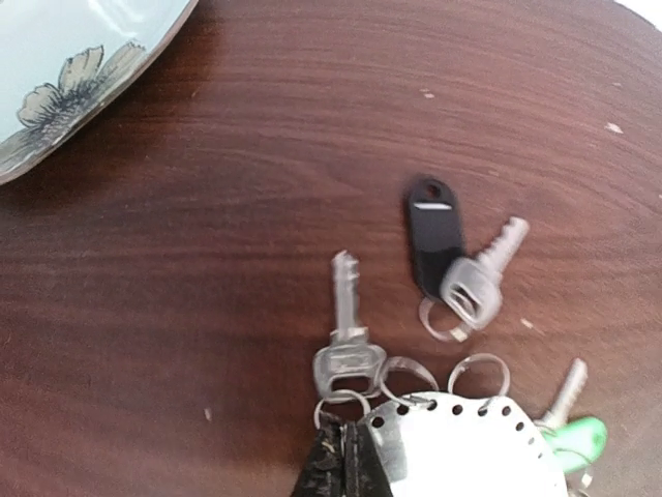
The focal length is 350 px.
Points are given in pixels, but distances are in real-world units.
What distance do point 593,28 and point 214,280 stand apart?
30.9cm

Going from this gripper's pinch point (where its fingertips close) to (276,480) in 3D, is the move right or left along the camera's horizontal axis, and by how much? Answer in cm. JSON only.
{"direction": "left", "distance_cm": 2.5}

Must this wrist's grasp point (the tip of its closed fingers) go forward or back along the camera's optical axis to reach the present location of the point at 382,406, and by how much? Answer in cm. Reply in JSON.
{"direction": "forward", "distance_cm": 2.5}

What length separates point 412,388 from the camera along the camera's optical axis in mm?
121

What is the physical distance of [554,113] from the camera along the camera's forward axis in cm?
15.3

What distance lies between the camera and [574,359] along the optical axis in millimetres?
128

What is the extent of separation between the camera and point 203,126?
0.440 ft

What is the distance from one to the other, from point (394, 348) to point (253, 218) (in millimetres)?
71

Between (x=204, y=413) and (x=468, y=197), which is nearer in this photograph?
(x=204, y=413)

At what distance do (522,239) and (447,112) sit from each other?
66 millimetres

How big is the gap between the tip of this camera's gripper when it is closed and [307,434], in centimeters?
2.7

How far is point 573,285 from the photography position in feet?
0.441

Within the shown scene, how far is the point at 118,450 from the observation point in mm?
106

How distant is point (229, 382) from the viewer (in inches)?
4.57

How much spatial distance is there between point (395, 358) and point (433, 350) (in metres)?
0.015

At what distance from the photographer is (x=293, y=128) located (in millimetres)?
137

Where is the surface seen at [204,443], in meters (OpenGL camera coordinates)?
(-0.051, -0.069, -0.110)

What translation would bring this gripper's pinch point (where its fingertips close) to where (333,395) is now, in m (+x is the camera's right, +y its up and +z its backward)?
(-0.004, 0.004, -0.025)

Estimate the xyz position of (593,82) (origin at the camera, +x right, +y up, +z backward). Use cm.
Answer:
(16.2, 11.3, -16.4)

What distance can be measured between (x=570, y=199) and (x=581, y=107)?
0.068m

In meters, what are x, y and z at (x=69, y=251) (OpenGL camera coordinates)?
(-0.117, 0.003, -0.119)

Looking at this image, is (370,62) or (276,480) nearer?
(276,480)

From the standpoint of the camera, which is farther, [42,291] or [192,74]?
[192,74]

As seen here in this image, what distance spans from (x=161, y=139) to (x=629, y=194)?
9.56 inches

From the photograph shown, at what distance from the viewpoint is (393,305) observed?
0.414ft
